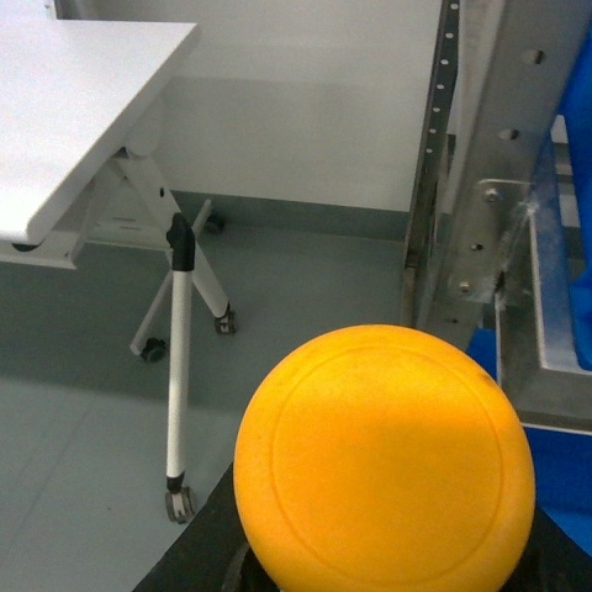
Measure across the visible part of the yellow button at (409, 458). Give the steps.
True size ≈ 4.0 cm
Endpoints: (234, 458), (530, 458)
Size in the image = 530 - 234 = 296 px
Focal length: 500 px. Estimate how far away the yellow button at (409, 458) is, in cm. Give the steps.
Distance = focal length * true size / size in the image = 500 * 4.0 / 296 = 6.8 cm
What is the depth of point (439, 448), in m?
0.064
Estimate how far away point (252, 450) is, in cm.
6.5
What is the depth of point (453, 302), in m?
0.457
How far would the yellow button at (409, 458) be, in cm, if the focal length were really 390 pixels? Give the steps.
Distance = focal length * true size / size in the image = 390 * 4.0 / 296 = 5.3 cm
